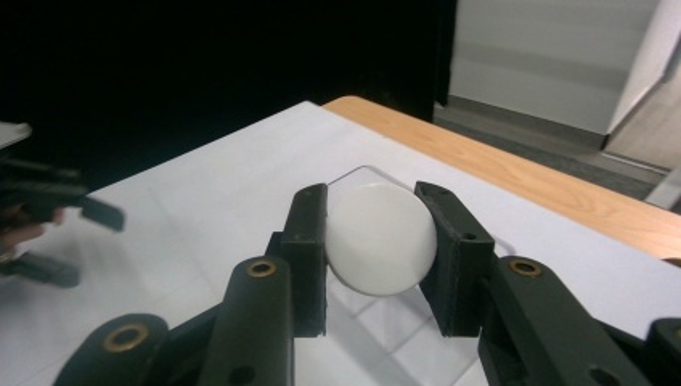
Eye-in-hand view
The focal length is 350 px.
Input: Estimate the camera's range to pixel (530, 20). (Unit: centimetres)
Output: 136.0 cm
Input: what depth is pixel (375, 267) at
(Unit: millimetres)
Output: 82 mm
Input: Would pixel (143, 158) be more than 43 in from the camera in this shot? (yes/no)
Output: No
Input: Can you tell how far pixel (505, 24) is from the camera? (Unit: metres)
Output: 1.442 m
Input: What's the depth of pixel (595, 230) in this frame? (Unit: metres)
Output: 0.322 m
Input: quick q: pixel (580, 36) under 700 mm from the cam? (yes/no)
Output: No
